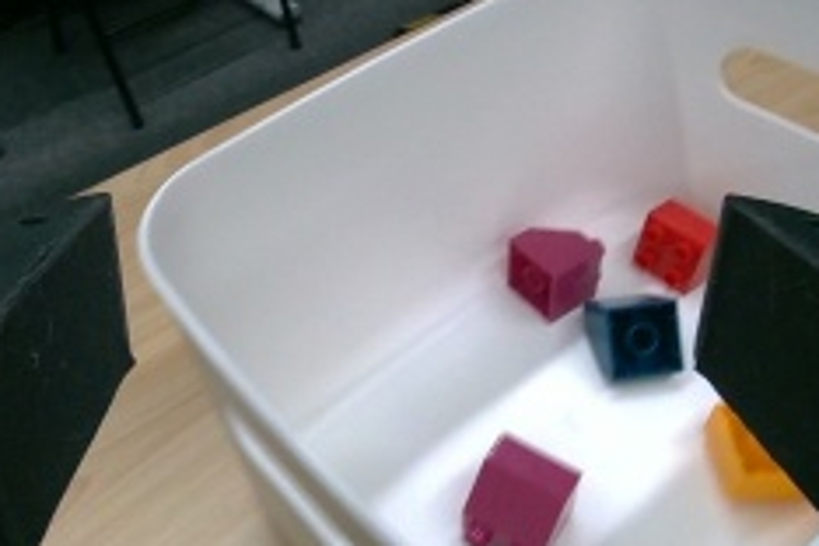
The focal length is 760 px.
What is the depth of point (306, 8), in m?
1.998
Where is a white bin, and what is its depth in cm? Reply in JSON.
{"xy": [551, 117], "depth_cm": 33.7}
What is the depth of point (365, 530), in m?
0.149
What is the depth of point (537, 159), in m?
0.348
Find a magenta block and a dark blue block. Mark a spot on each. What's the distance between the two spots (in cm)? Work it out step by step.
Magenta block: at (523, 484), depth ≈ 26.2 cm
Dark blue block: at (631, 327), depth ≈ 32.0 cm
Difference across the image ≈ 7.6 cm
Depth difference = 32.0 − 26.2 = 5.8 cm
Straight-line distance = √(difference across the image² + depth difference²) = √(7.6² + 5.8²) = 9.6 cm
